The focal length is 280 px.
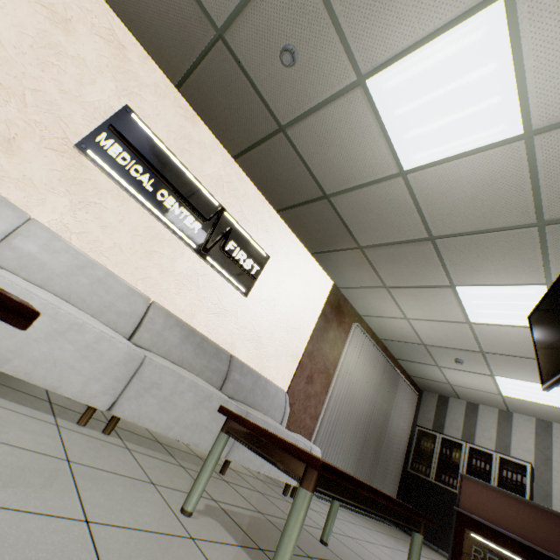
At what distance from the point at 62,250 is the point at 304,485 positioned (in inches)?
102

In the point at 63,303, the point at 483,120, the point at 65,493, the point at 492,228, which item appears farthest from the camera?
the point at 492,228

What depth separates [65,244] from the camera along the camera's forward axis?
2455 millimetres

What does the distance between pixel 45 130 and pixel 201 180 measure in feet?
5.01

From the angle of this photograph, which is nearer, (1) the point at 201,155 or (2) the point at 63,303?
(2) the point at 63,303

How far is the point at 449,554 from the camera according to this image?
3.54 metres

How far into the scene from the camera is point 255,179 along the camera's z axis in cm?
403

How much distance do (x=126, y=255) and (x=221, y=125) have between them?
6.48 ft

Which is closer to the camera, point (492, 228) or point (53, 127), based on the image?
point (53, 127)

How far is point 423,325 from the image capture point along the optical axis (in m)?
5.21

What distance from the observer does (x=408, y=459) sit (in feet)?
23.9

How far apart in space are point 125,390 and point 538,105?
3.73 metres

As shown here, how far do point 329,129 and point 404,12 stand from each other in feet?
3.50

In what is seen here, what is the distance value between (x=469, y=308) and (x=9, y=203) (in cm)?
554

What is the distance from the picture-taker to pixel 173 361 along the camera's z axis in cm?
294

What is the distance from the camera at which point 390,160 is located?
291 centimetres

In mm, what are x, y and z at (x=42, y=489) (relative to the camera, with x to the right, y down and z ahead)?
(-893, 788, 1053)

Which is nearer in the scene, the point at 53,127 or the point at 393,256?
the point at 53,127

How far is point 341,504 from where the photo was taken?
5066 mm

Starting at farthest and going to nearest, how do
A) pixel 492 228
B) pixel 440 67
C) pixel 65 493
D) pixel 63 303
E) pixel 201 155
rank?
1. pixel 201 155
2. pixel 492 228
3. pixel 440 67
4. pixel 63 303
5. pixel 65 493

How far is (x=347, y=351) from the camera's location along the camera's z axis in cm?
552

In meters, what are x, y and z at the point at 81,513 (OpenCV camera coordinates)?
(-0.74, 0.87, 1.04)

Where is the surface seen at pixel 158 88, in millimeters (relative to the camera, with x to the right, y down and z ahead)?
(-1398, -2206, 3230)
